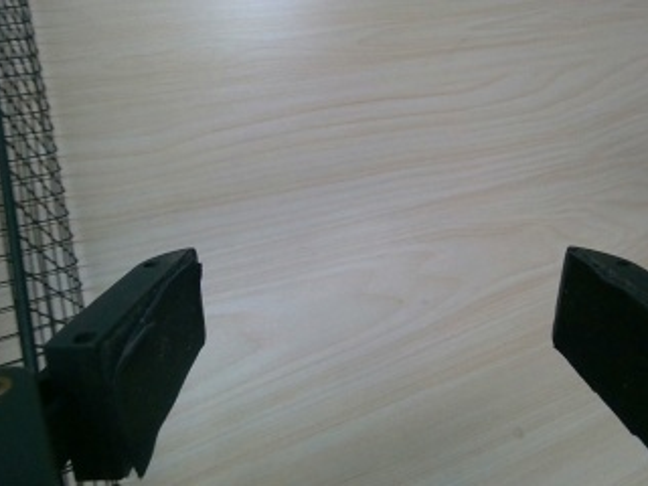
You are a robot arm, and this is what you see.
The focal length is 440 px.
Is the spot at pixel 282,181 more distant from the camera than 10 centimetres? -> Yes.
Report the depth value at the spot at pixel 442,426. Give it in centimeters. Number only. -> 22.4
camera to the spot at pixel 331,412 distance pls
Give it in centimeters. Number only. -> 21.6
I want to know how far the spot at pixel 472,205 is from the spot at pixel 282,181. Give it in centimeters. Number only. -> 12.1
